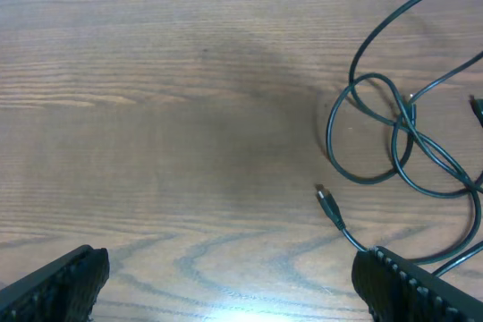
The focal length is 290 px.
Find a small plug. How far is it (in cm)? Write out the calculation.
Location: (326, 201)
Opposite edges: (318, 185), (340, 229)
Size in the image = sqrt((340 - 318)^2 + (229 - 185)^2) = 49 px
Real size ≈ 5.7 cm
Depth = focal length * real size / size in the image = 290 * 5.7 / 49 = 33.7 cm
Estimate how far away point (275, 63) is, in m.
0.414
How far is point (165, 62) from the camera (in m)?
0.426
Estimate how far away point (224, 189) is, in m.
0.364
